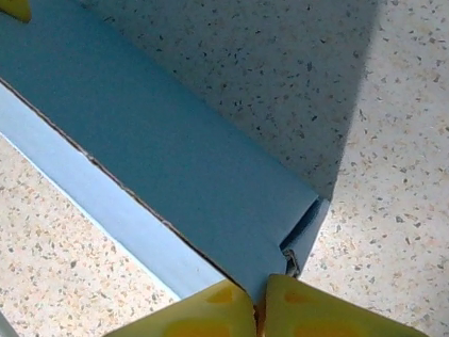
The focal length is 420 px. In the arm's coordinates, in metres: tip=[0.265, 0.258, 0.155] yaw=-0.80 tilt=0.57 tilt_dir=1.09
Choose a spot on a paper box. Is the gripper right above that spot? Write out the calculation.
Paper box: at (158, 170)
Spot straight below the gripper: (310, 223)
Error right in the picture ≈ -0.034 m
Error up in the picture ≈ 0.029 m
Picture right, in the arm's axes = (cos(yaw), sin(yaw)) = (cos(-0.80), sin(-0.80)) = (0.697, -0.717)
Picture up, in the arm's axes = (-sin(yaw), cos(yaw)) = (0.717, 0.697)
Move = error right × picture right + error up × picture up = -0.034 × (0.697, -0.717) + 0.029 × (0.717, 0.697) = (-0.003, 0.045) m
New position = tip + move = (0.265, 0.258) + (-0.003, 0.045) = (0.262, 0.303) m
Length of the move = √((-0.003)² + 0.045²) = 0.045 m
Lined up (within 0.02 m)? 0.045 ≥ 0.02, so no
